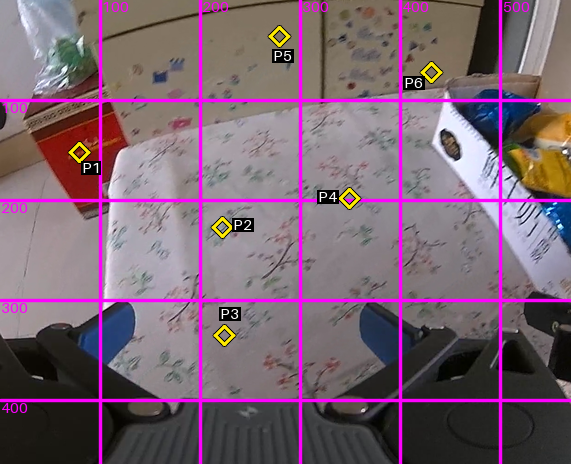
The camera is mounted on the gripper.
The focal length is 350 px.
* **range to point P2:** 12 inches
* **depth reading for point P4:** 13 inches
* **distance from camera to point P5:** 14 inches
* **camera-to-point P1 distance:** 22 inches
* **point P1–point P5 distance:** 18 inches
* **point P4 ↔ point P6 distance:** 11 inches
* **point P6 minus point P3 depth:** 8 inches
